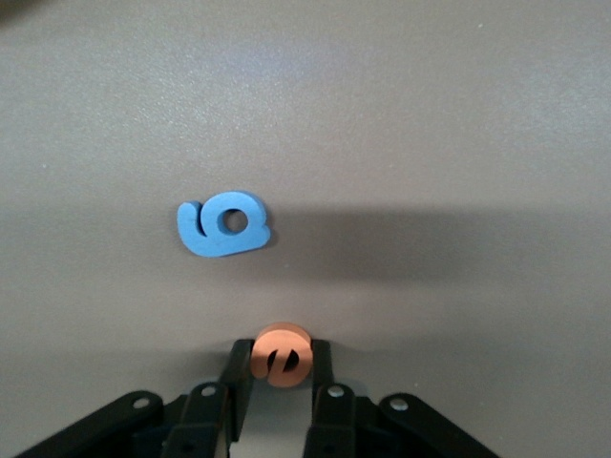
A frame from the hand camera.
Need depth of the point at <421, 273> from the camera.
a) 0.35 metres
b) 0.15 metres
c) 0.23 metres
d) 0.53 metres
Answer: b
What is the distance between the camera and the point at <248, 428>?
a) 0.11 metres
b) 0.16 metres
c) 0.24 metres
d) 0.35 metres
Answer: b
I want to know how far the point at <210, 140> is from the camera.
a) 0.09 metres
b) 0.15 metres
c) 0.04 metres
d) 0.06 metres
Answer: b
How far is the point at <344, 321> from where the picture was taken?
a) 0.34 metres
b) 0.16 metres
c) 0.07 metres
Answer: b
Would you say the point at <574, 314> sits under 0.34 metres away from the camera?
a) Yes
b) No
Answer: a
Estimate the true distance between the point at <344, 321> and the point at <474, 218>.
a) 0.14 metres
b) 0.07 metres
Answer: b
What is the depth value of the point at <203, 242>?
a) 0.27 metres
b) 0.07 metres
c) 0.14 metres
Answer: c
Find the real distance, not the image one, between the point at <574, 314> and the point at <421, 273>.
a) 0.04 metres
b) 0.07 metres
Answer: b
